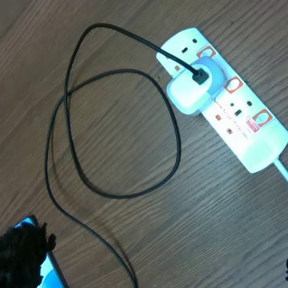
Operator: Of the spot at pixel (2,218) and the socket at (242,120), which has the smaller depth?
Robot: socket at (242,120)
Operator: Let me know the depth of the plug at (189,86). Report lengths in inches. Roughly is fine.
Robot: 12
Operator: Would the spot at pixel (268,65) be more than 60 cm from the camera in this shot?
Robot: no
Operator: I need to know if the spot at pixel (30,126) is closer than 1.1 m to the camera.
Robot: yes
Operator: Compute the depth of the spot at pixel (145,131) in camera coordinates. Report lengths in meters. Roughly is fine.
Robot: 0.39
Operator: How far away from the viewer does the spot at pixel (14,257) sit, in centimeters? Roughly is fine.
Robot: 8
